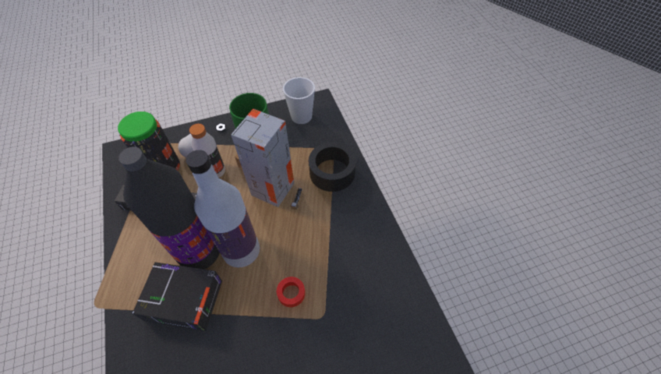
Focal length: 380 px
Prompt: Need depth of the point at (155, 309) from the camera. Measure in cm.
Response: Roughly 64.7cm.

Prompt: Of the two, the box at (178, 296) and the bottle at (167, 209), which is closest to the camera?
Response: The bottle.

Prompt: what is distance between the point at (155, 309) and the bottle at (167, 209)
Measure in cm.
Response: Roughly 20.8cm.

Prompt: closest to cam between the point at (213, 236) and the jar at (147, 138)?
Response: The point at (213, 236).

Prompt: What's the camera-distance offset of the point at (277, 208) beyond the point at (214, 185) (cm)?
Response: Roughly 26.5cm.

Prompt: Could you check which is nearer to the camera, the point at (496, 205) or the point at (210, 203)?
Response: The point at (210, 203).

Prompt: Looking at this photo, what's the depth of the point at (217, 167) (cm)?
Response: Roughly 84.0cm.

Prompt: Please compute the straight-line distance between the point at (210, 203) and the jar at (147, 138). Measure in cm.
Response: Roughly 29.2cm.

